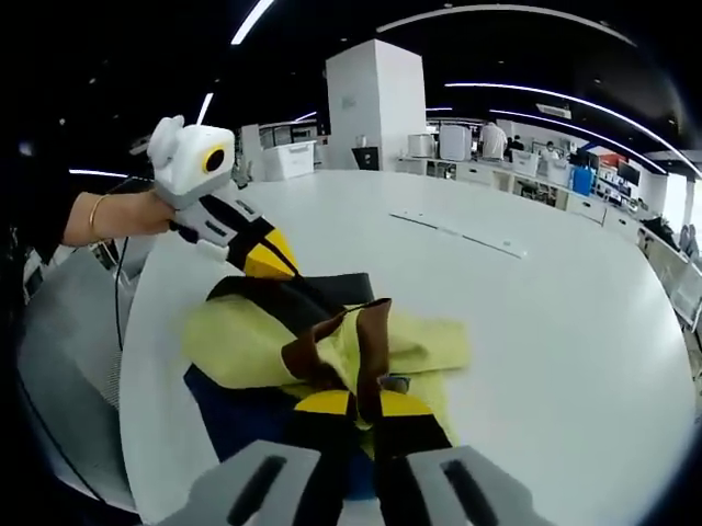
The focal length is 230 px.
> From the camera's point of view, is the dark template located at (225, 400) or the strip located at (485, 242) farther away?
the strip
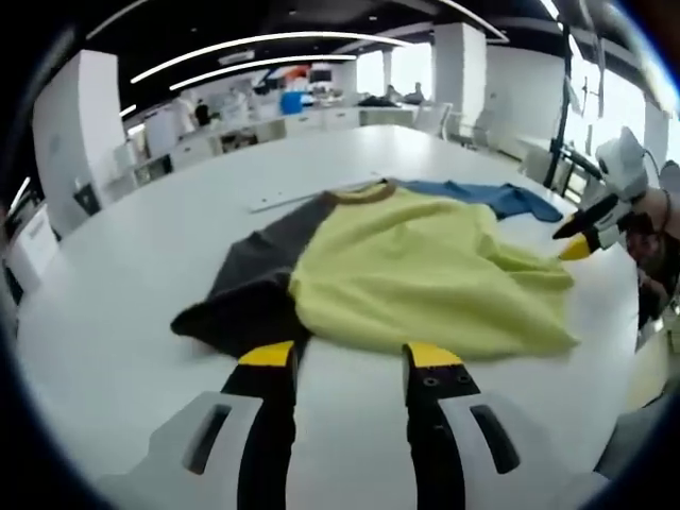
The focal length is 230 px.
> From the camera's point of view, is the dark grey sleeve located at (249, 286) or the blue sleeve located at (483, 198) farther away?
the blue sleeve
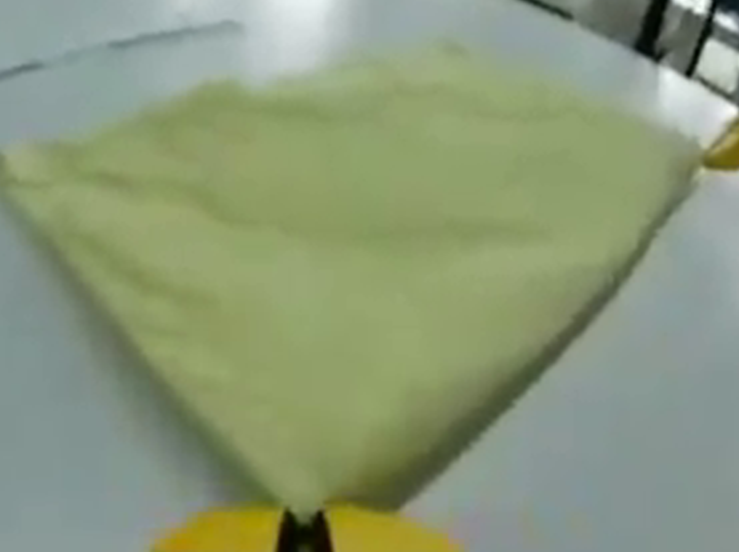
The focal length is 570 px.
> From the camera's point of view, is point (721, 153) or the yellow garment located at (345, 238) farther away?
point (721, 153)
